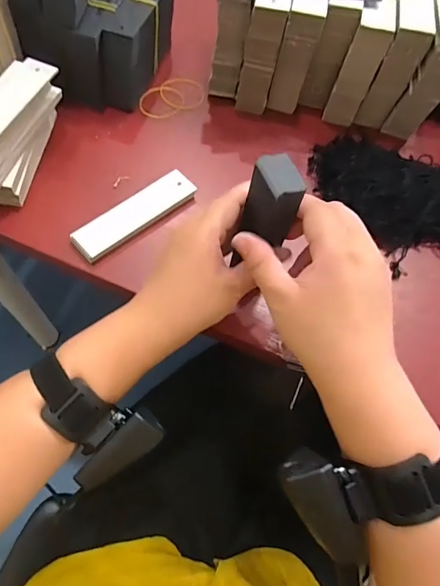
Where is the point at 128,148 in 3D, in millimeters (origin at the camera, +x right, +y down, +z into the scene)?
(-98, -153, 441)

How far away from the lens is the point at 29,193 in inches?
15.62

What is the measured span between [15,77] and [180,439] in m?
0.415

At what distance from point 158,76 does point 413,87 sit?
0.280 metres

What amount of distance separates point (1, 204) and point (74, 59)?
0.166 metres

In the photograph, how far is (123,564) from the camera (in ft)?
1.259

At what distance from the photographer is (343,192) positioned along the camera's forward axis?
0.410 meters

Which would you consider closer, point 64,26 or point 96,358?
point 96,358

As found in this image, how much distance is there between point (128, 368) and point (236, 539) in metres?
0.313

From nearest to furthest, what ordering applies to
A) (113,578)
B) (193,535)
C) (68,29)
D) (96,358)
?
(96,358)
(113,578)
(68,29)
(193,535)

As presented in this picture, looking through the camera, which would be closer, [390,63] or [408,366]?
[390,63]

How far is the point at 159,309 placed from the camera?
0.949 ft

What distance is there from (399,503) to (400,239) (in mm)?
255

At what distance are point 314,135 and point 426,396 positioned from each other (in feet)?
1.376

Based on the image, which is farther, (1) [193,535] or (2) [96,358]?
(1) [193,535]

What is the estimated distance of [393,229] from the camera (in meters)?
0.405

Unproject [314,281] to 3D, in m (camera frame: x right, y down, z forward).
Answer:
(0.056, -0.006, 0.251)

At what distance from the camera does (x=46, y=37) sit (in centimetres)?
41.3

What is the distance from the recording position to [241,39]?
1.471 ft

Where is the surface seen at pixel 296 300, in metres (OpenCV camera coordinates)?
(0.047, 0.005, 0.255)

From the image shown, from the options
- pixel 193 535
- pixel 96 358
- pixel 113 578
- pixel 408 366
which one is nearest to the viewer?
pixel 96 358

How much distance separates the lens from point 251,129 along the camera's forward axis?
0.478m

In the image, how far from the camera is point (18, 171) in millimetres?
377
